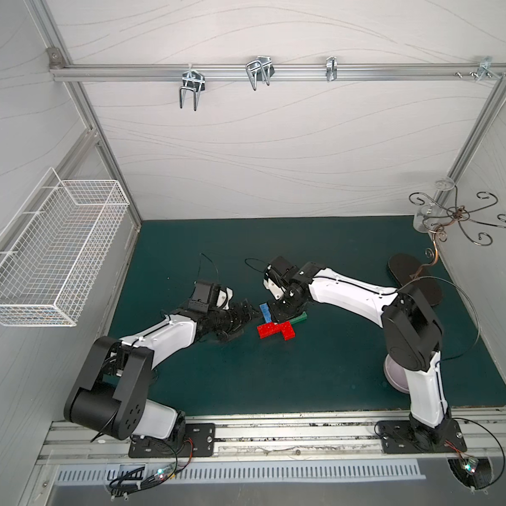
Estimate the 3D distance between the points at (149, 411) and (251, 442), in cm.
33.3
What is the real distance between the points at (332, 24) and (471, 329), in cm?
95.6
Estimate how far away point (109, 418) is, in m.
0.427
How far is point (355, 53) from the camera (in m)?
0.814
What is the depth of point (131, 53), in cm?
80.8
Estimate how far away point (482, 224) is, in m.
0.790
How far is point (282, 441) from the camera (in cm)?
76.3
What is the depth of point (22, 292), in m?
0.652
